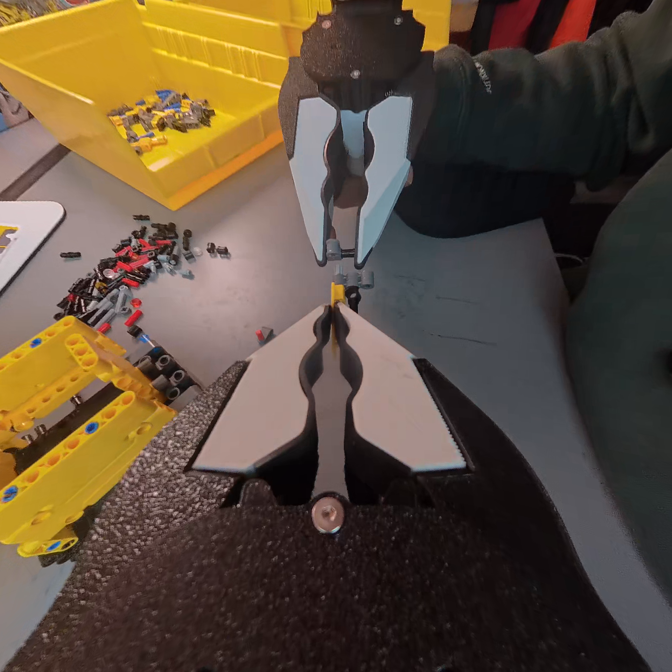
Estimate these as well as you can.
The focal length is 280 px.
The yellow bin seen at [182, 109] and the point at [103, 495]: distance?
Somewhere around 51.2 centimeters.

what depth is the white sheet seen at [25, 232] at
Somewhere near 29.0 centimeters.

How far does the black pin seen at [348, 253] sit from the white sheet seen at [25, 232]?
Best guess: 35.6 centimeters.

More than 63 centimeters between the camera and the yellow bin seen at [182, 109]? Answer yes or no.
No.

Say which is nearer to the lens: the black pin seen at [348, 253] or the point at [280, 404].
The point at [280, 404] is in front.

